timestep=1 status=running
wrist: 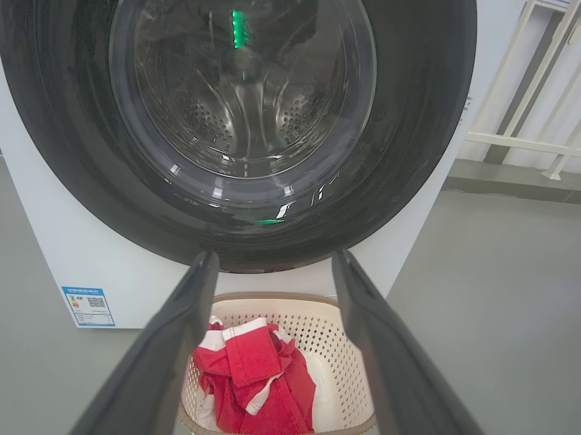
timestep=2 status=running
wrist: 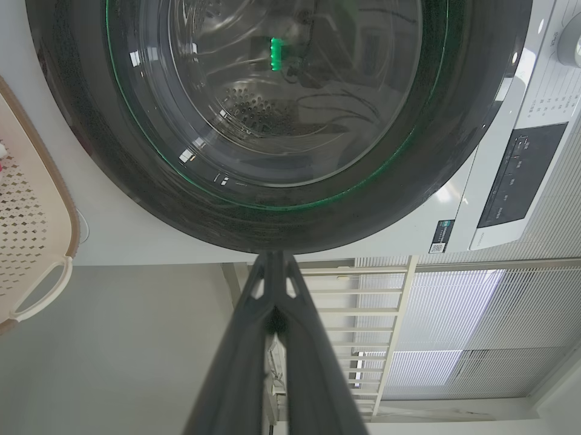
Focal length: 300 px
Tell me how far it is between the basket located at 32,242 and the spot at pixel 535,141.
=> 30.0 inches
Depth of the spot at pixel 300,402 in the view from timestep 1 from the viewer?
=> 18.6 inches
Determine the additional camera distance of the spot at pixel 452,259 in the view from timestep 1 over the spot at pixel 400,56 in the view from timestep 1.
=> 25.9 inches
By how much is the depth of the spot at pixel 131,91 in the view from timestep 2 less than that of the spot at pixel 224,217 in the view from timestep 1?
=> 4.1 inches
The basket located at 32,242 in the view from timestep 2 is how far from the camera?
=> 17.4 inches
